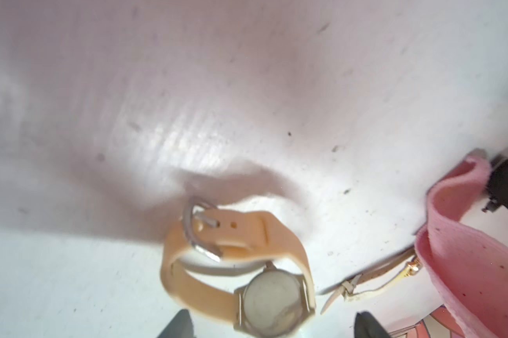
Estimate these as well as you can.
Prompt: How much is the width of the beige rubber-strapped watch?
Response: 0.066 m.

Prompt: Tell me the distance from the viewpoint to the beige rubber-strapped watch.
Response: 0.118 m.

